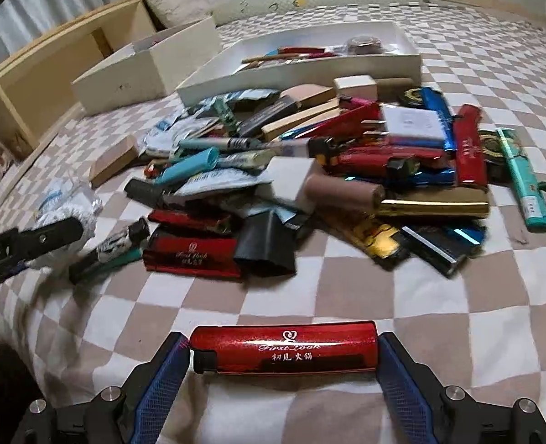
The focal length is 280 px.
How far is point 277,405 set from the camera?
101 mm

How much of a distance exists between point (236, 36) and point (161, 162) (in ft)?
2.439

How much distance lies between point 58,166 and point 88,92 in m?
0.259

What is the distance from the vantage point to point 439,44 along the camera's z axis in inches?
15.90

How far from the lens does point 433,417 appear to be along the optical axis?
5.3 cm

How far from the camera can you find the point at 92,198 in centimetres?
27.2

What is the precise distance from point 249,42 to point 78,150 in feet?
1.307

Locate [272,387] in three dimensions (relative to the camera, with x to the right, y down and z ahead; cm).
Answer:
(-0.1, 7.2, 10.8)

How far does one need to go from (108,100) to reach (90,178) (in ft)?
1.278

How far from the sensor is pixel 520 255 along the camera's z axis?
117 mm

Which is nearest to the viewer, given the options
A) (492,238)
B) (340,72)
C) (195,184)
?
(492,238)

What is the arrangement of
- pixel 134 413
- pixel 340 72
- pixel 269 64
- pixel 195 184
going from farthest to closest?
pixel 269 64 → pixel 340 72 → pixel 195 184 → pixel 134 413

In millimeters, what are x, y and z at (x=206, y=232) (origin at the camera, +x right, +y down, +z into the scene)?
(-42, 6, 174)

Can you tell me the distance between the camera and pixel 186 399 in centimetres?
11.1

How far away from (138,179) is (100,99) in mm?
487

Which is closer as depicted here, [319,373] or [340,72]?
[319,373]

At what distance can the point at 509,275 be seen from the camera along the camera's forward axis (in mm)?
111

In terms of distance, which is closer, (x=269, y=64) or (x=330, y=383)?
(x=330, y=383)

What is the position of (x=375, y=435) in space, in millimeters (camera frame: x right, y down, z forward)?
(40, 83, 82)

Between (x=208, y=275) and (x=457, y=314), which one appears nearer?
(x=457, y=314)

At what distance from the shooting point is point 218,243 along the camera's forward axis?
0.166 m

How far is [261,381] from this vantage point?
11.1 cm

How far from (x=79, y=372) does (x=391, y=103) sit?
1.192 feet
